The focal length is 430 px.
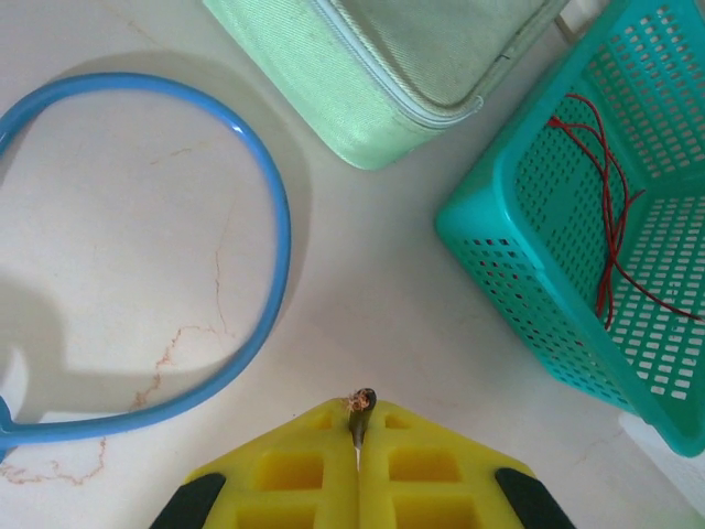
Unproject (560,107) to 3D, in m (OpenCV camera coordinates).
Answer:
(0.210, -0.159, 0.437)

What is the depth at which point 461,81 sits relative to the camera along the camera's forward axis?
0.804ft

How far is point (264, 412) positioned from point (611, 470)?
1.174 ft

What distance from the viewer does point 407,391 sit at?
30.8 cm

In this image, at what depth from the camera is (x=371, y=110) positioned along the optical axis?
24.4cm

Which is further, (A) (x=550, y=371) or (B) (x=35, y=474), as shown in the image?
(A) (x=550, y=371)

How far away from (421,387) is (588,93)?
0.368 metres

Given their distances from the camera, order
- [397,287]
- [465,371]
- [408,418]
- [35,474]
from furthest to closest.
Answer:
[465,371] > [397,287] > [35,474] > [408,418]

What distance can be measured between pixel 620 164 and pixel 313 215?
1.273 ft

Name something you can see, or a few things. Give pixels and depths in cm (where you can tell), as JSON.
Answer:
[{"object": "black cable", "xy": [359, 402]}, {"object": "mint-green pouch", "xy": [375, 88], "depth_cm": 22.9}]

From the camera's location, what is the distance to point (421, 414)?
1.021ft

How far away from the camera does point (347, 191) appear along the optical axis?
0.995 feet

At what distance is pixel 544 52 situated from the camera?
44.4cm

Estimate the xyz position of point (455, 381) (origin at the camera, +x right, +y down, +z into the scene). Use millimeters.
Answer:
(78, 90, 330)

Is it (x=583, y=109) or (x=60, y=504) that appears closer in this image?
(x=60, y=504)

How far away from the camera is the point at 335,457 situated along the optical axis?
6.9 cm

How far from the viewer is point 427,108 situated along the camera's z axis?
0.230 m

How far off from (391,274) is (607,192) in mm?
294
